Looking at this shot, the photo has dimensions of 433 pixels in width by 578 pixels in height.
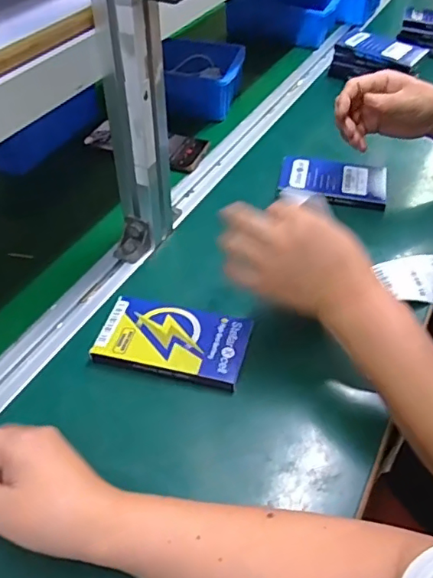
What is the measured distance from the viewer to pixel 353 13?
3.558 ft

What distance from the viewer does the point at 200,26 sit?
3.485 ft

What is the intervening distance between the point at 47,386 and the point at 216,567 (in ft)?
0.770

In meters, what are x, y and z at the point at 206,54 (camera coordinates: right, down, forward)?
(-0.014, -0.362, 0.862)

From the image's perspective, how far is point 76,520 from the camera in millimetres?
314

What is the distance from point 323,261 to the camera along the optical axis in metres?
0.414

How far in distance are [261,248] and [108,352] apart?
167 millimetres

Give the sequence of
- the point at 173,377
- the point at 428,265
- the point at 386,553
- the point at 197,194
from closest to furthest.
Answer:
the point at 386,553, the point at 173,377, the point at 428,265, the point at 197,194

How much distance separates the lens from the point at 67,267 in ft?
1.902

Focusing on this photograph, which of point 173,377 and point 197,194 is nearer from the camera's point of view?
point 173,377

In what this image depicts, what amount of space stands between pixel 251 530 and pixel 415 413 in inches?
5.62

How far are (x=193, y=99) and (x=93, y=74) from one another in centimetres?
37.0

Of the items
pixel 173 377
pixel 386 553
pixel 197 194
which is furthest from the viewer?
pixel 197 194

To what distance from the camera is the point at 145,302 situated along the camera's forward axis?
1.737 feet

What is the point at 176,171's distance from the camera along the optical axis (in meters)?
0.713

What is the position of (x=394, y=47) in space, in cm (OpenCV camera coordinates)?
(29.1, -39.2, 89.3)

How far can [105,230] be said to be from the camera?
61.3cm

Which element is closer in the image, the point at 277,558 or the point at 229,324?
the point at 277,558

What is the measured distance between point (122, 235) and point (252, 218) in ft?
0.656

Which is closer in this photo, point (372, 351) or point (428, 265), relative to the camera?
point (372, 351)

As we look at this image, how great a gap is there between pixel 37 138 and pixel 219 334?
0.395 metres

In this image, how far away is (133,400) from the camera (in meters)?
0.457

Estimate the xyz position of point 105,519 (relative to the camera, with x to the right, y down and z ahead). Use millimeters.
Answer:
(-68, 141, 317)
